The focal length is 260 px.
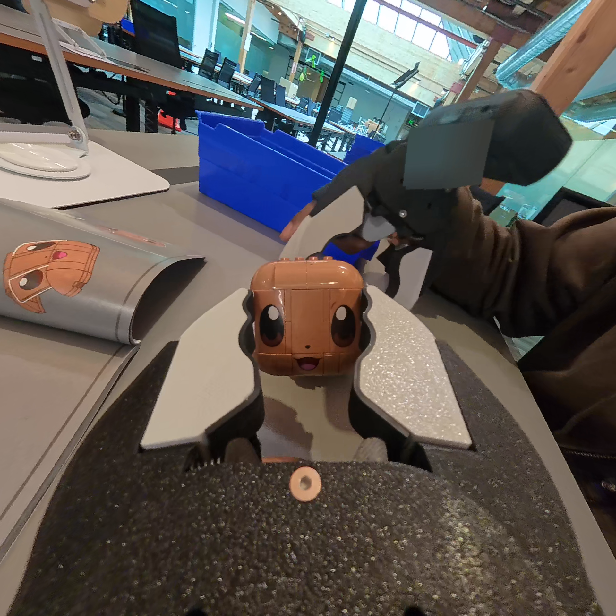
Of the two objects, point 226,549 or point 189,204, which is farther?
point 189,204

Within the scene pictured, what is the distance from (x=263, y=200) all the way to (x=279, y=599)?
0.399 m

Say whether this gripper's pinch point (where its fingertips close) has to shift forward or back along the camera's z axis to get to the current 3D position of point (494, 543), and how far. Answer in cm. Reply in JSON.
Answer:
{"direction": "back", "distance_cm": 10.1}

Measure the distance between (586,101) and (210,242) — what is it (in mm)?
6112

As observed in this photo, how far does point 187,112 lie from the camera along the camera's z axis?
223.5cm

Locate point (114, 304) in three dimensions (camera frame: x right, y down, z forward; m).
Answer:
(-0.109, -0.002, 0.145)

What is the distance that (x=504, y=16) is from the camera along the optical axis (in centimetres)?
388.2

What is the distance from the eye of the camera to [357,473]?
2.02 inches

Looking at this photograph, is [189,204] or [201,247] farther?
[189,204]

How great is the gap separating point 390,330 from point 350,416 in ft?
0.113

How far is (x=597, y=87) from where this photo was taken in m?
3.162

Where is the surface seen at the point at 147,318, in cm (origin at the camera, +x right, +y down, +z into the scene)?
(-12.2, 0.8, 19.7)

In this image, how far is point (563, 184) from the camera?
3405 millimetres

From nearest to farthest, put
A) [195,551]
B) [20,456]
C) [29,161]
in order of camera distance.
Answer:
[195,551] < [20,456] < [29,161]

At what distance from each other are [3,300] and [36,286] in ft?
0.060

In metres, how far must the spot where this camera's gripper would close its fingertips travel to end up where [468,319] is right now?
0.389

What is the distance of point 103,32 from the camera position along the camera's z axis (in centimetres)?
381.4

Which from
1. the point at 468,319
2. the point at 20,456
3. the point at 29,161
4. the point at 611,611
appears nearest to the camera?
the point at 20,456

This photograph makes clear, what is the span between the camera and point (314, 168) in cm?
52.3

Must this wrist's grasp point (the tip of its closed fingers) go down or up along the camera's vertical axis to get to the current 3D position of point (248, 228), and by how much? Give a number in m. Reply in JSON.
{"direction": "up", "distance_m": 0.105}

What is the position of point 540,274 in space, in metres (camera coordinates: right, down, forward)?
(0.306, -0.044, 0.341)

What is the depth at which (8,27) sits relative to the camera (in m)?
1.082

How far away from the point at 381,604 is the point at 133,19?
3490mm

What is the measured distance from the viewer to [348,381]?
22.7 cm

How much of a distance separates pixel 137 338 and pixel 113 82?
203.6 cm

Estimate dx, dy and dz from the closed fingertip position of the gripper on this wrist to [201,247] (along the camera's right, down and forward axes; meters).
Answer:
(-0.120, -0.059, 0.149)

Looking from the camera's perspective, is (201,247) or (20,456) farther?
(201,247)
